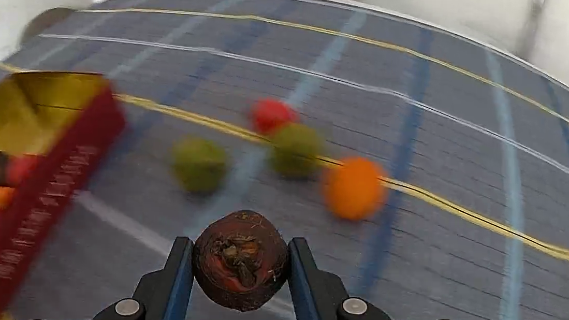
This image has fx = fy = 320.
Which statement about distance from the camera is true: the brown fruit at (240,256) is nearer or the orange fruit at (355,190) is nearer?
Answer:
The brown fruit is nearer
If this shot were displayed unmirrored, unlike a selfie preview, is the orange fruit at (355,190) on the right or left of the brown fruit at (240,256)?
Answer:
Right
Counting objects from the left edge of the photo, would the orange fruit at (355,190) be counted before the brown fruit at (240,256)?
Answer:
No
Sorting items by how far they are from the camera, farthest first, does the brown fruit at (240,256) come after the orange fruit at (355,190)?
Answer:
Yes
